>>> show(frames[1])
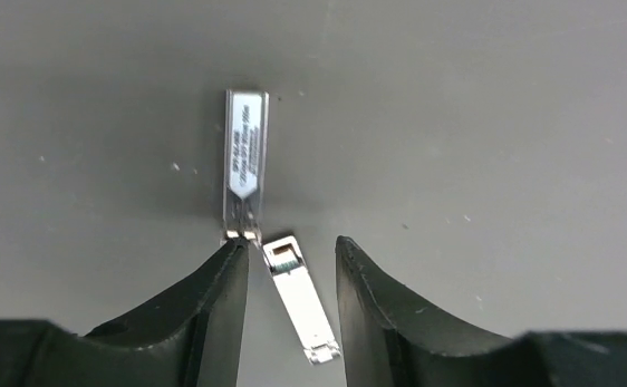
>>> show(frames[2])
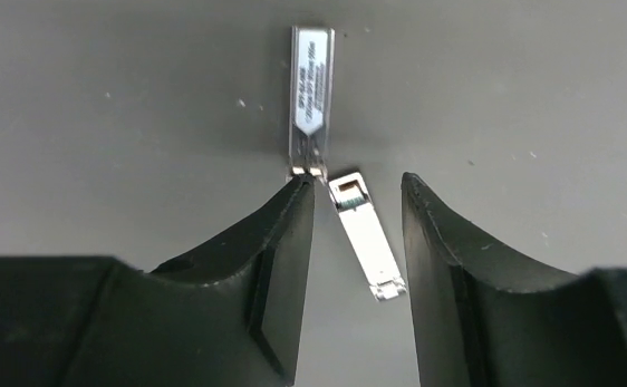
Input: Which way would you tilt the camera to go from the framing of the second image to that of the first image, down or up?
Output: Up.
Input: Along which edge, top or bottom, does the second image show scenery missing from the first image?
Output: Bottom.
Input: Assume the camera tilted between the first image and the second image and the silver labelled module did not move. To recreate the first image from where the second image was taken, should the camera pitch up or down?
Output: Up.
